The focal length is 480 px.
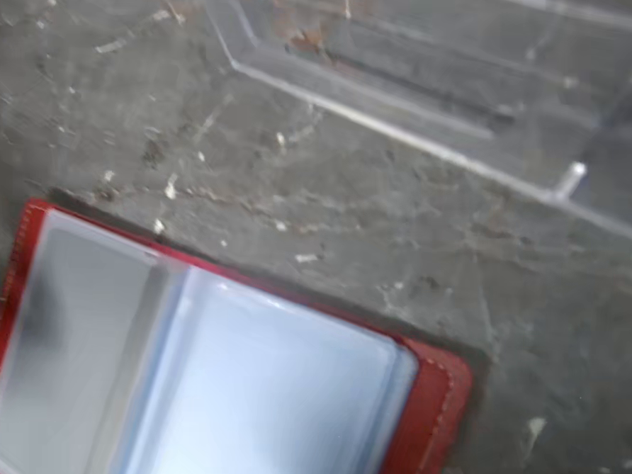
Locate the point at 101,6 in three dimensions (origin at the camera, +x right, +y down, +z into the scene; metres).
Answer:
(-0.084, -0.085, 0.184)

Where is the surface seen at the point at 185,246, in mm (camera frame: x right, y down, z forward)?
(-44, 3, 157)

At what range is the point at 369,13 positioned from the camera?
0.155 metres

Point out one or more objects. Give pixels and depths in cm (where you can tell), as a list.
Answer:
- red card holder (431, 452): 12.4 cm
- grey credit card (69, 356): 14.8 cm
- clear acrylic tiered rack (482, 62)

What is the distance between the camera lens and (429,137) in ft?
0.474

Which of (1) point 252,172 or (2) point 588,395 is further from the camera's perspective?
(1) point 252,172

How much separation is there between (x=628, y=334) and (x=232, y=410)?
93 mm

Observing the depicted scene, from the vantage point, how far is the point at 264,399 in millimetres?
132

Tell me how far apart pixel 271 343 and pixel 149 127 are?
0.087 metres

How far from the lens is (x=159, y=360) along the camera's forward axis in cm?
14.1

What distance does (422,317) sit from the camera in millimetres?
136

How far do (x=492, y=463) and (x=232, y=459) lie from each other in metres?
0.065

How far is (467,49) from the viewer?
14.7 cm

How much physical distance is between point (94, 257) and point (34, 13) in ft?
0.379

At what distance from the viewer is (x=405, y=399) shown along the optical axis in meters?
0.125

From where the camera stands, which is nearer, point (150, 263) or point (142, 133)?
point (150, 263)

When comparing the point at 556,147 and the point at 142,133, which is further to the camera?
the point at 142,133

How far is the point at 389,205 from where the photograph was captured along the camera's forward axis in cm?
14.4
